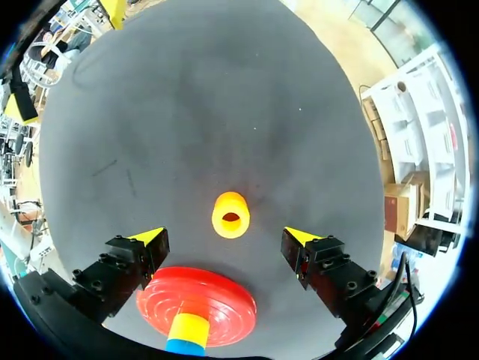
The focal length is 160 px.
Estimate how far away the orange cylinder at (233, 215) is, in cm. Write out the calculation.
True span ≈ 2.7 cm
Endpoints: (212, 215), (249, 215)
Apparent span = 249 − 212 = 37 px
Depth = focal length × true span ÷ apparent span = 160 × 2.7 ÷ 37 = 11.7 cm
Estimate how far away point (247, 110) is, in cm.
15.6
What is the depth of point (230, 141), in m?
0.157
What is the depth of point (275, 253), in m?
0.156
